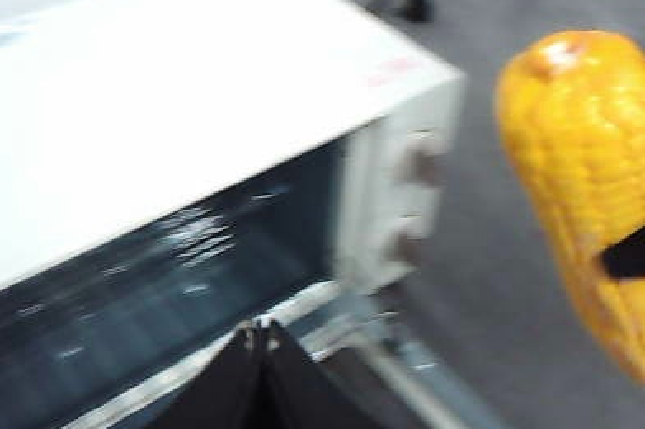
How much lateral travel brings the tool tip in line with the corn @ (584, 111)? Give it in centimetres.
7.7 to the right
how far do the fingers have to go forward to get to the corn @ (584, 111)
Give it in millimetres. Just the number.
72
